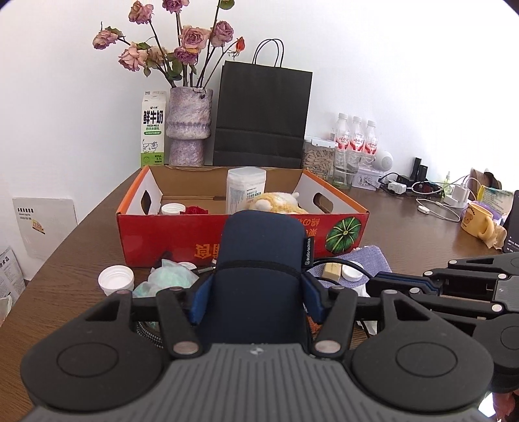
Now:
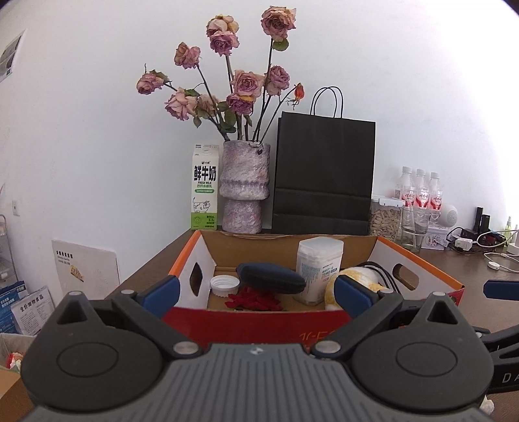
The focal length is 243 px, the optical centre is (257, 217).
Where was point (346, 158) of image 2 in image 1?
[282, 103]
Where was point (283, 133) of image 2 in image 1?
[225, 80]
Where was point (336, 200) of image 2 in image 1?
[271, 139]
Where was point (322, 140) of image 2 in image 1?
[260, 86]
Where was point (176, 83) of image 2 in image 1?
[129, 37]
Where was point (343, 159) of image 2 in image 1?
[279, 103]
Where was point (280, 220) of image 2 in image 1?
[219, 156]
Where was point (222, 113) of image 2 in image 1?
[170, 62]
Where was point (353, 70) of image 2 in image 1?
[298, 24]
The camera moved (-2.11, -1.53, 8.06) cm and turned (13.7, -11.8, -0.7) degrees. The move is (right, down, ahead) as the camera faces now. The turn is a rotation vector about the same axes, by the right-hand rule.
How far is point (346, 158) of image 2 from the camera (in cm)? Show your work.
Same point in image 1: (282, 103)
Lens distortion: too large to triangulate
Estimated depth ≈ 58.4 cm
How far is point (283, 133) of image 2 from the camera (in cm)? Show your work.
Same point in image 1: (225, 80)
Lens distortion: too large to triangulate
Estimated depth ≈ 59.2 cm
